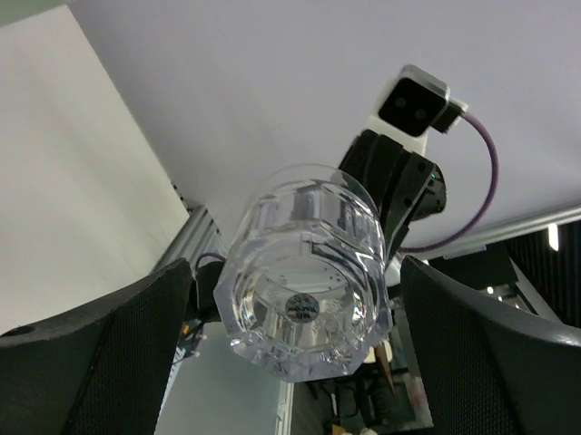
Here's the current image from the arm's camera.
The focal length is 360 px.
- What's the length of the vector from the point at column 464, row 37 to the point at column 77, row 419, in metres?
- 0.764 metres
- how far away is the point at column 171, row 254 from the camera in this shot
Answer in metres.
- 0.663 metres
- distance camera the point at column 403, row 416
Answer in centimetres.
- 348.3 centimetres
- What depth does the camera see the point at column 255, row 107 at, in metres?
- 0.732 metres
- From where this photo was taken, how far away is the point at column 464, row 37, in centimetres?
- 64.1 centimetres
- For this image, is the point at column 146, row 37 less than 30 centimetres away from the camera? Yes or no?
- no
